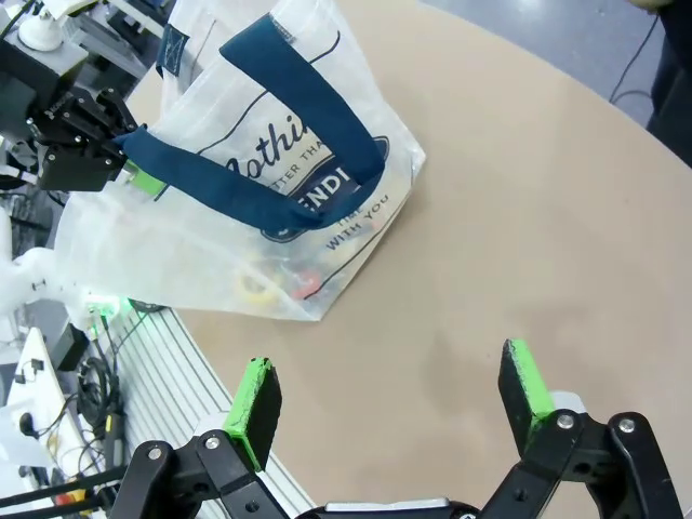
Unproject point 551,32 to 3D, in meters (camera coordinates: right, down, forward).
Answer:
(0.761, -0.868, 1.132)

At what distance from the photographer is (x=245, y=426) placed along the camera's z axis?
0.10 m

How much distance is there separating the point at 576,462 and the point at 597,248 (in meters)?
0.35

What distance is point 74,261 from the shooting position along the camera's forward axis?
27.5 centimetres

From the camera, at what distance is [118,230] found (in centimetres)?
28.4

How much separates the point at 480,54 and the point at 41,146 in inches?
19.44

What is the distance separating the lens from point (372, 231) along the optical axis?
40.7 cm

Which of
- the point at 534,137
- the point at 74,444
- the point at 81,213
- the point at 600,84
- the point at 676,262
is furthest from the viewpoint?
the point at 600,84

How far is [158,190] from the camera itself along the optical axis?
0.29 metres

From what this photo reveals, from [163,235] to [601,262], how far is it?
0.43 m

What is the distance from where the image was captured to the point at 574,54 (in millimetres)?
1090

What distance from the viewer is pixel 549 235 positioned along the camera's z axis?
1.237ft

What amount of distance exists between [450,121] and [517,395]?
1.332 feet

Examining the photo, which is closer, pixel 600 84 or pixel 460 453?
pixel 460 453

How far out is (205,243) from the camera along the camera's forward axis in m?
0.34

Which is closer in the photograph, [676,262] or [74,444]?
[676,262]

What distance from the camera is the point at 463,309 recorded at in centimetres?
39.9

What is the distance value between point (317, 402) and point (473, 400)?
0.18 meters

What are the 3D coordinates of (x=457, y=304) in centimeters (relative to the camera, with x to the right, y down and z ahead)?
(11.7, 4.0, 40.2)

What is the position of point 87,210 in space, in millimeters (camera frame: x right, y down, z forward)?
(-206, -45, 262)

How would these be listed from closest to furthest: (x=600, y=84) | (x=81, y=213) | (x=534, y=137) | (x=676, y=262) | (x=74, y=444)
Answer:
1. (x=81, y=213)
2. (x=676, y=262)
3. (x=534, y=137)
4. (x=74, y=444)
5. (x=600, y=84)

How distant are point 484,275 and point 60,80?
0.42 meters

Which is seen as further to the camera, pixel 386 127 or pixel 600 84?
pixel 600 84
